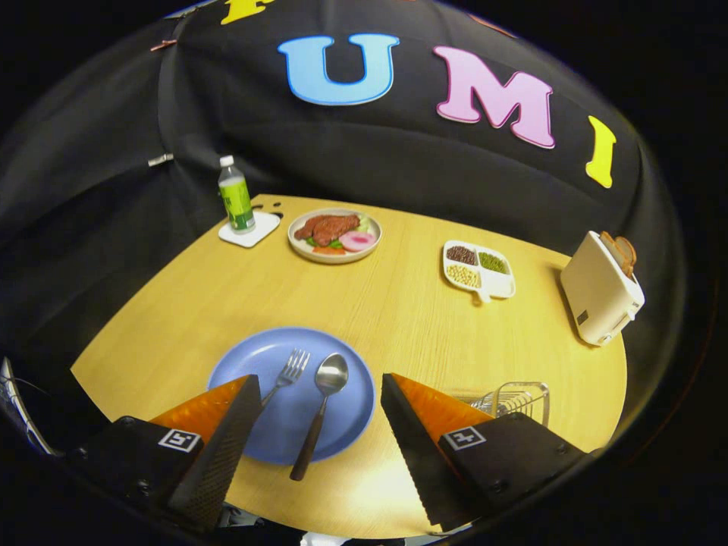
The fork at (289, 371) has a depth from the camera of 28 cm.
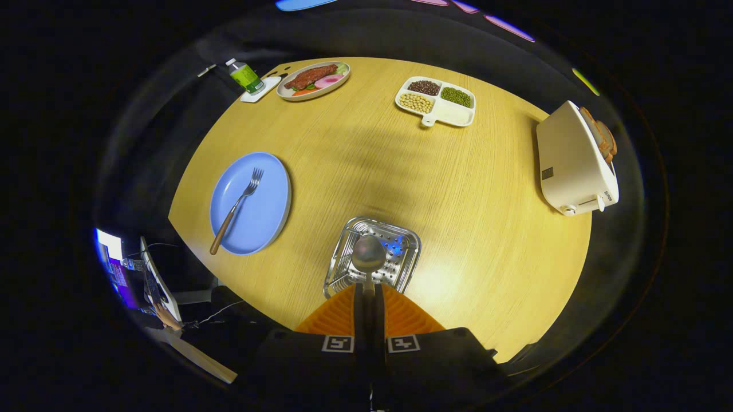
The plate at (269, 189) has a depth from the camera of 30 cm.
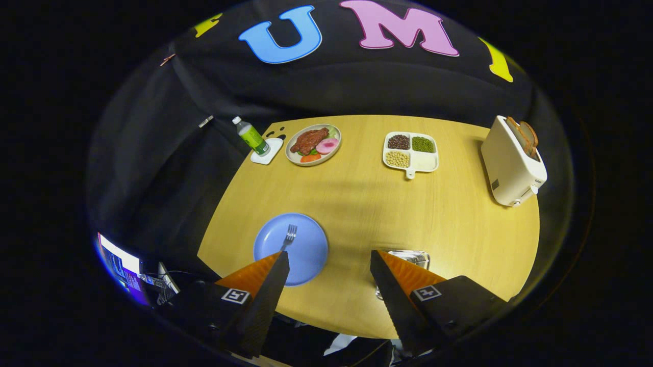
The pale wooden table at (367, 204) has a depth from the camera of 39 cm.
